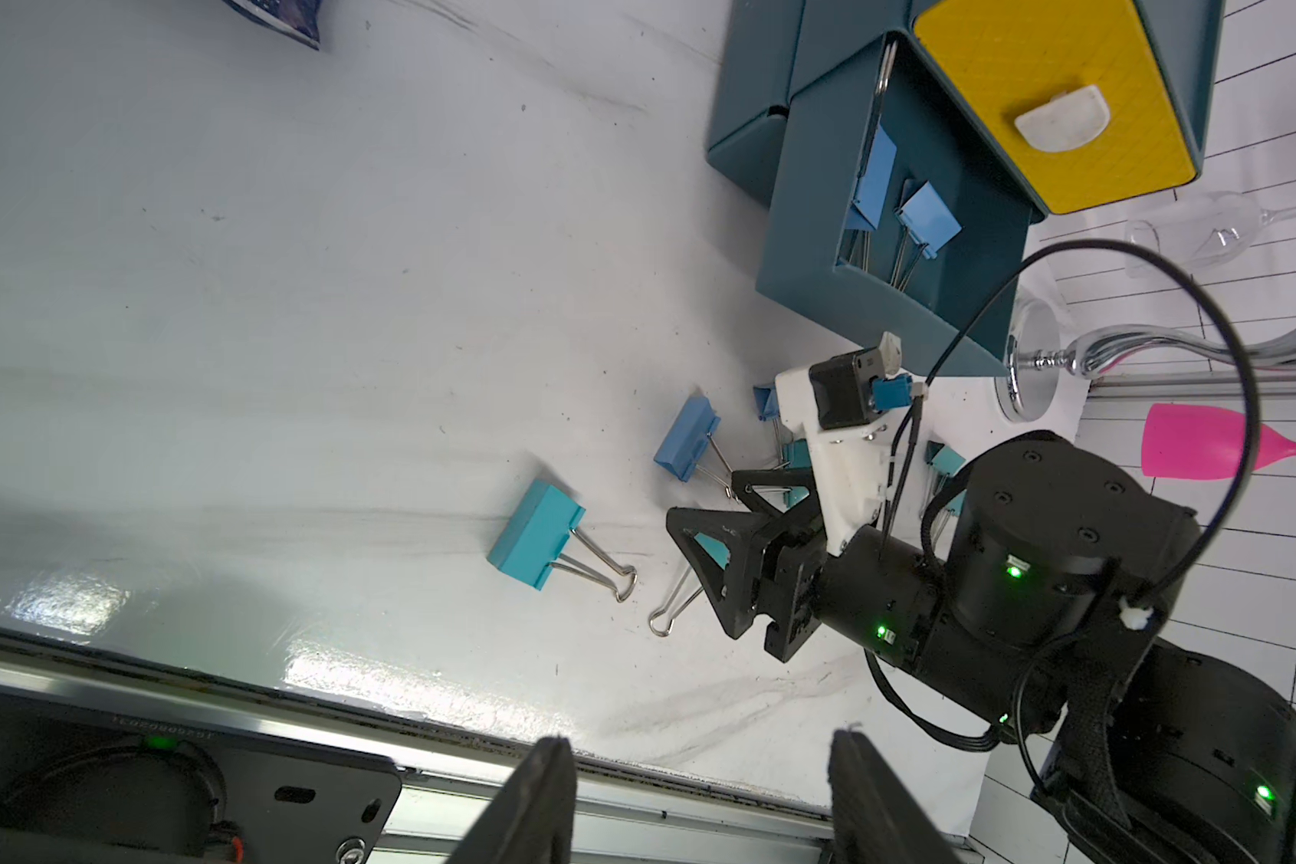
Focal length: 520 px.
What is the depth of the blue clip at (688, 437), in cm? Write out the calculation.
True span ≈ 5.3 cm
Opposite edges: (670, 471), (709, 402)
Span in the image = sqrt((709 - 670)^2 + (471 - 402)^2) = 79 px
Distance = focal length * true span / span in the image = 520 * 5.3 / 79 = 34.9 cm
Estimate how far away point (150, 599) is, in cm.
21.2
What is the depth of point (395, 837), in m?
0.28
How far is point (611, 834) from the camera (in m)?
0.36
